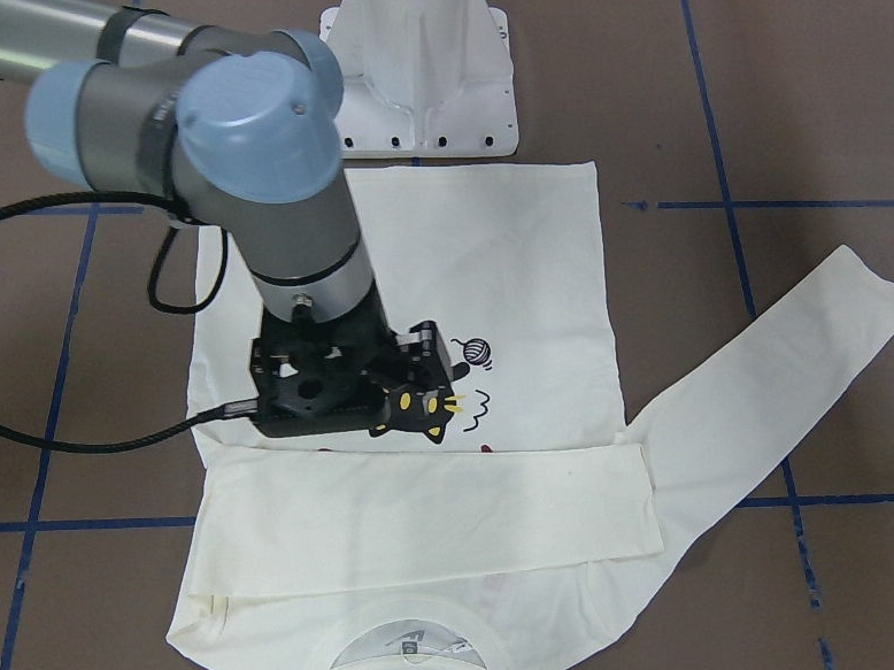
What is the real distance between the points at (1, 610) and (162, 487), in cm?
18.6
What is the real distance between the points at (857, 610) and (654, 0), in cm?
90.4
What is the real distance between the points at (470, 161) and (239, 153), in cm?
68.0
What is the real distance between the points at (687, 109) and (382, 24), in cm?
43.1
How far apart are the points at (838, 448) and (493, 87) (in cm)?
63.8
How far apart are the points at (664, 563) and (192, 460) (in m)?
0.509
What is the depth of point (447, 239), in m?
0.977
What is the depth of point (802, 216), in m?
1.021
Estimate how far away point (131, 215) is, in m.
0.971
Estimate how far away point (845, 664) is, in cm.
78.7
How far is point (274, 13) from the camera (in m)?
1.126
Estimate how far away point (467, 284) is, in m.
0.954
